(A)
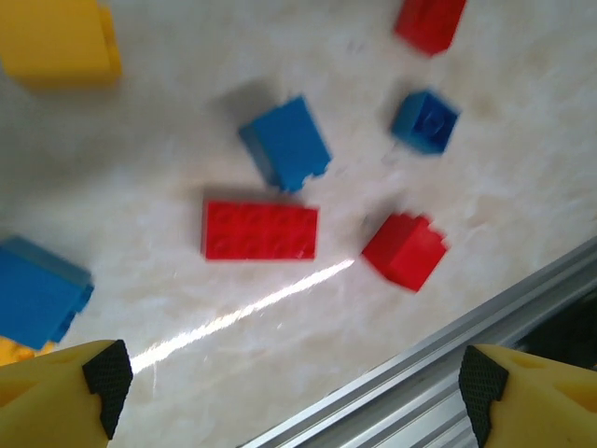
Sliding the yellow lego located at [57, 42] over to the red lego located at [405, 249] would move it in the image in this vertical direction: down.
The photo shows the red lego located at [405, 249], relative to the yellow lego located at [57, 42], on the right.
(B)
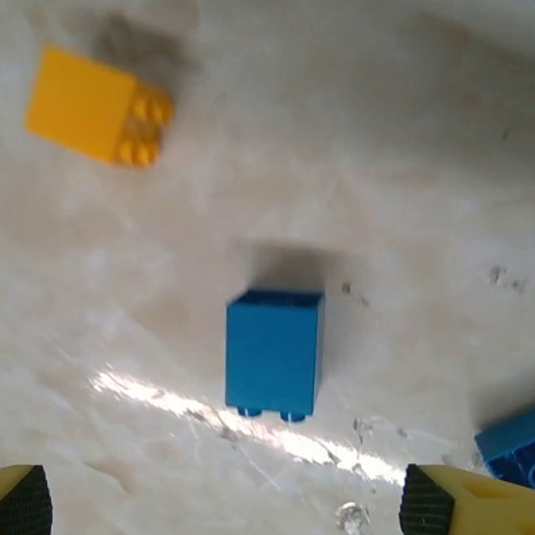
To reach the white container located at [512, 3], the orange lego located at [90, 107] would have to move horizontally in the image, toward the right.
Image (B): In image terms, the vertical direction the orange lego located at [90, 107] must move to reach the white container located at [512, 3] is up.
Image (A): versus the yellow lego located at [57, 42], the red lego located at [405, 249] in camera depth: farther
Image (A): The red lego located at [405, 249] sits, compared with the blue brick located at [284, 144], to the right in the photo.
